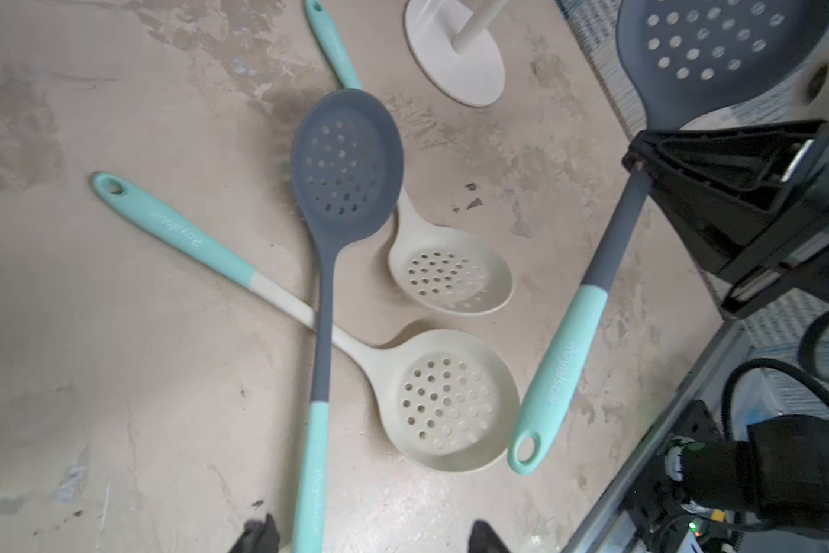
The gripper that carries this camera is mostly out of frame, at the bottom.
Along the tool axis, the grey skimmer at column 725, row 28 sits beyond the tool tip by 20.4 cm.
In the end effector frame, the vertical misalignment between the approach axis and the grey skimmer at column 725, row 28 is 12.1 cm up.
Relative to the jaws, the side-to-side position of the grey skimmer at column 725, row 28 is 20.0 cm right.
